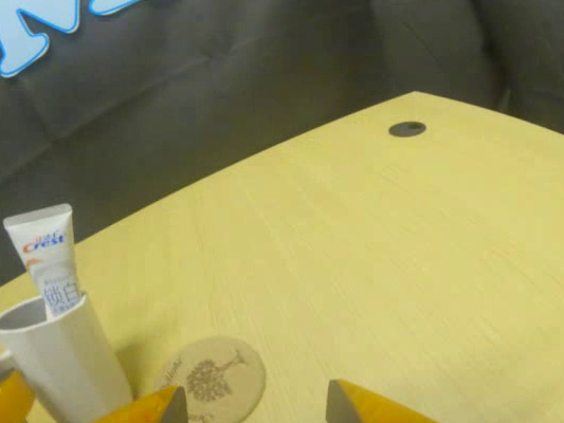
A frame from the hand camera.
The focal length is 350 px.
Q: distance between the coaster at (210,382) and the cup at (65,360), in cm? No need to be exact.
11 cm

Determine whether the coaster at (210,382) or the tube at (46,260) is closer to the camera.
the tube

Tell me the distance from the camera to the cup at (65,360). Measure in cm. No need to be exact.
17 cm

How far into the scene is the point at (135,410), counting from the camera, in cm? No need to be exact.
10 cm

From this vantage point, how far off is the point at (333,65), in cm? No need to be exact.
56 cm

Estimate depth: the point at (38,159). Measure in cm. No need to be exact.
49 cm

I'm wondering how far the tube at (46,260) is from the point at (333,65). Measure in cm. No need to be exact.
56 cm

